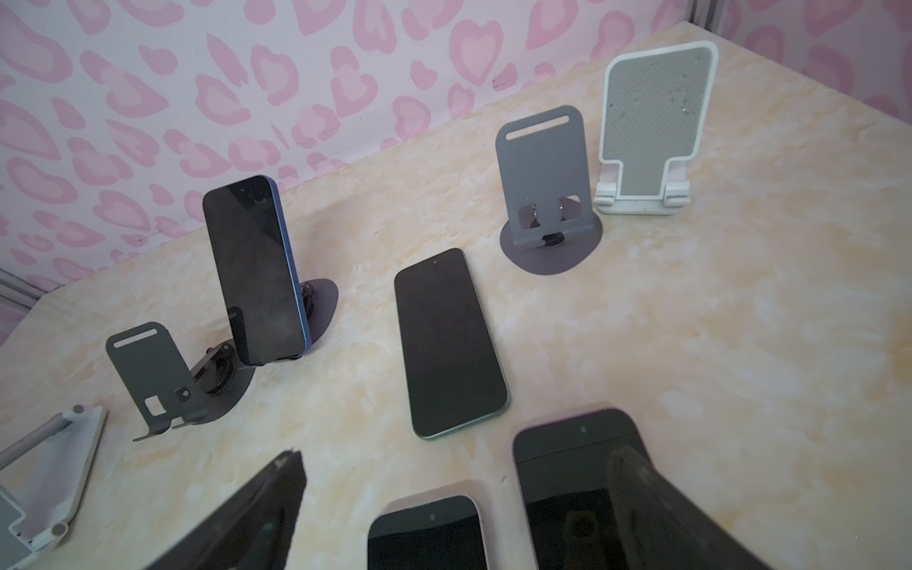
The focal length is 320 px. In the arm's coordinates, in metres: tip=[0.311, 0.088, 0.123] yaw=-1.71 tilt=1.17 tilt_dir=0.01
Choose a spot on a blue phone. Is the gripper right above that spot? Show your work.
Blue phone: pixel (242, 208)
Going straight down, the gripper lands at: (518, 511)
Offset right in the image ≈ -0.189 m
Offset up in the image ≈ 0.199 m
Image right, in the arm's axes = (cos(yaw), sin(yaw)) = (cos(-1.71), sin(-1.71)) = (-0.139, -0.990)
Image up, in the arm's axes = (-sin(yaw), cos(yaw)) = (0.990, -0.139)
Move = offset right × image right + offset up × image up = -0.189 × (-0.139, -0.990) + 0.199 × (0.990, -0.139) = (0.223, 0.159) m
New position = tip + move = (0.311, 0.088) + (0.223, 0.159) = (0.534, 0.247) m
Distance to move = √(0.223² + 0.159²) = 0.274 m
Lined up (within 0.02 m)? 0.274 ≥ 0.02, so no
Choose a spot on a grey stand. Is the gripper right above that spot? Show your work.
Grey stand: pixel (552, 230)
Going straight down, the gripper lands at: (518, 511)
Offset right in the image ≈ 0.053 m
Offset up in the image ≈ 0.158 m
Image right, in the arm's axes = (cos(yaw), sin(yaw)) = (cos(-1.71), sin(-1.71)) = (-0.139, -0.990)
Image up, in the arm's axes = (-sin(yaw), cos(yaw)) = (0.990, -0.139)
Move = offset right × image right + offset up × image up = 0.053 × (-0.139, -0.990) + 0.158 × (0.990, -0.139) = (0.149, -0.074) m
New position = tip + move = (0.311, 0.088) + (0.149, -0.074) = (0.460, 0.014) m
Distance to move = √(0.149² + (-0.074)²) = 0.166 m
Lined up (within 0.02 m)? 0.166 ≥ 0.02, so no
